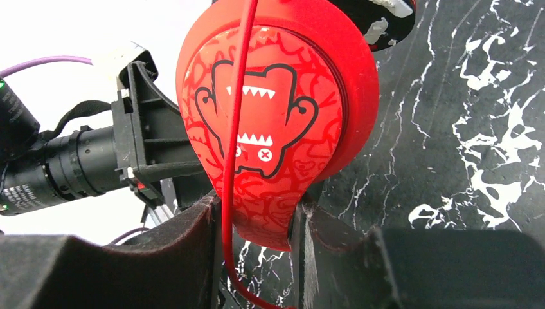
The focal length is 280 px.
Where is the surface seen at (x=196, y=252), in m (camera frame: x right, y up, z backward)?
(-0.022, -0.027, -0.081)

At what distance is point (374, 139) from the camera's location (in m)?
0.259

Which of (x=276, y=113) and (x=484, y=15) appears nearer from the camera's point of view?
(x=276, y=113)

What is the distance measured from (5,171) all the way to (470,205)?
0.344m

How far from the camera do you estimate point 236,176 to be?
4.21 inches

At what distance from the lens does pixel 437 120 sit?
0.721 feet

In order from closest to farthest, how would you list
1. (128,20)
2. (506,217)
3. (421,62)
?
(506,217), (421,62), (128,20)

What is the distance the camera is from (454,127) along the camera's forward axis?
21.0cm

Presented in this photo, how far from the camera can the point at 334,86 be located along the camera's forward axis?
0.086 m

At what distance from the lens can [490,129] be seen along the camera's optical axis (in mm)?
192

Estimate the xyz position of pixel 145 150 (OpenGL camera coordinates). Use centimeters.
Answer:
(-9.3, 0.5, -20.3)

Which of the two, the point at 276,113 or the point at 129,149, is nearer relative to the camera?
the point at 276,113

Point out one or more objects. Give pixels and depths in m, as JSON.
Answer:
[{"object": "red headphones", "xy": [276, 129], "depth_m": 0.094}]

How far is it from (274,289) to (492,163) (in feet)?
0.817

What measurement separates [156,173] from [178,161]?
0.018 metres

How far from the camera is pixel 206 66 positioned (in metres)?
0.091

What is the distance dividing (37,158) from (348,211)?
0.876 ft

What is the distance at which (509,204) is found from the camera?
177mm
